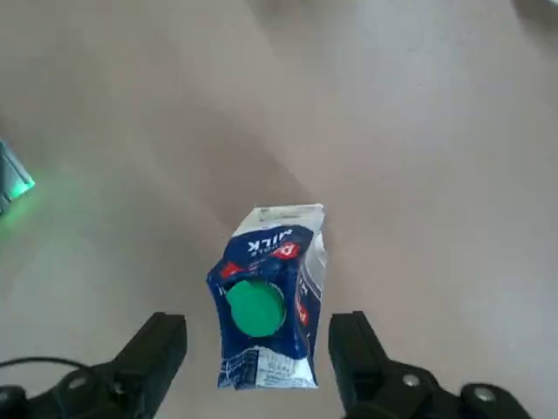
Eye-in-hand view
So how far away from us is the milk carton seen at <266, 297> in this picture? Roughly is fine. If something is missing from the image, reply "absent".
Roughly 8 inches.
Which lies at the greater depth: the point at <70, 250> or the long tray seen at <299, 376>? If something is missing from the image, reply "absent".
absent
